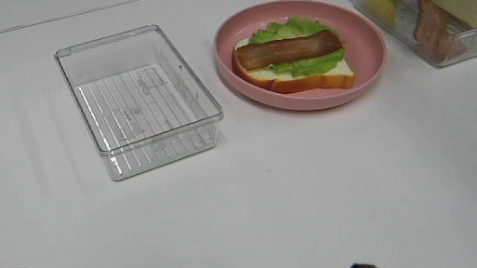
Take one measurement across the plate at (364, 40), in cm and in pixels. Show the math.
Physical size ≈ 20.3 cm
Edges: (215, 55), (385, 55)
Size in the image = 385 − 215 = 170 px
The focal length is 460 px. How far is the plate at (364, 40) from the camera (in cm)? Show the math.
Depth = focal length × physical size ÷ size in the image = 460 × 20.3 ÷ 170 = 54.9 cm
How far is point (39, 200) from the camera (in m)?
0.458
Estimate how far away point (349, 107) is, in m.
0.536
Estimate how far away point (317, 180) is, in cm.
46.4
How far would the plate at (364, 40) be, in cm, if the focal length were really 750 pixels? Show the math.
Depth = focal length × physical size ÷ size in the image = 750 × 20.3 ÷ 170 = 89.6 cm
